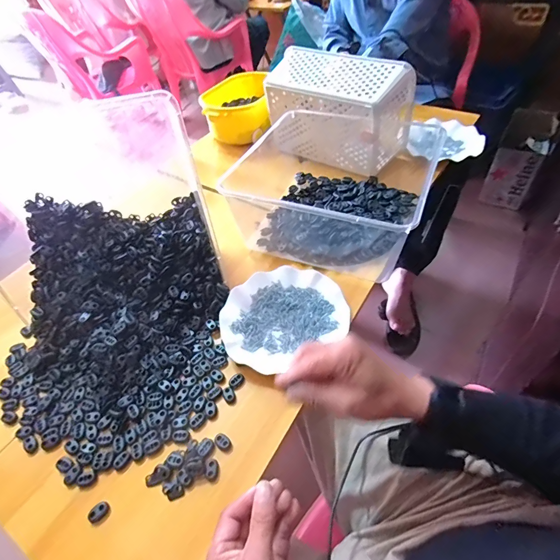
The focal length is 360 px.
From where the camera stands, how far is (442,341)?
107.8cm

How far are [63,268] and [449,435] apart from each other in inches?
22.22

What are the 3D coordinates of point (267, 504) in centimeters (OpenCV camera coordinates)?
(-1.1, 20.4, 32.3)

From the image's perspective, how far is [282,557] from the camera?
0.346 meters

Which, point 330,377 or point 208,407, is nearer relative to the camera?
point 330,377

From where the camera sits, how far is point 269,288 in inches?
22.34

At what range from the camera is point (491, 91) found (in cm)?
133.9

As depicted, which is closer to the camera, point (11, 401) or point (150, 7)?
point (11, 401)

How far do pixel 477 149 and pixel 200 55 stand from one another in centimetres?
153.4

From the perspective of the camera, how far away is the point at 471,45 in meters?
1.181

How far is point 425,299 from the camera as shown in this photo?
1.109m

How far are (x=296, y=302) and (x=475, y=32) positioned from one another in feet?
4.113

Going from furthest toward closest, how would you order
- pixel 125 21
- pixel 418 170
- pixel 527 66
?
1. pixel 125 21
2. pixel 527 66
3. pixel 418 170

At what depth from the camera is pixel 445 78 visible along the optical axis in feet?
3.798

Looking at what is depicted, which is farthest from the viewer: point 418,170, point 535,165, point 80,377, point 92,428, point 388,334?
point 535,165

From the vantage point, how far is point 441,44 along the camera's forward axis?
3.513 feet

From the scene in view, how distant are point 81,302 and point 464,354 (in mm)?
1019

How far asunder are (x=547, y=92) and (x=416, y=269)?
753 millimetres

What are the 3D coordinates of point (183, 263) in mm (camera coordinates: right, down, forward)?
(-149, -25, 550)

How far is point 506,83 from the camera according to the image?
1279mm

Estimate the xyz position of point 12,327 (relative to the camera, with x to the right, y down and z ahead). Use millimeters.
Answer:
(-430, 76, 573)

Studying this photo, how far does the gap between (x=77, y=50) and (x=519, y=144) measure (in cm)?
196.7

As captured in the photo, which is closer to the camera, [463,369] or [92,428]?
[92,428]
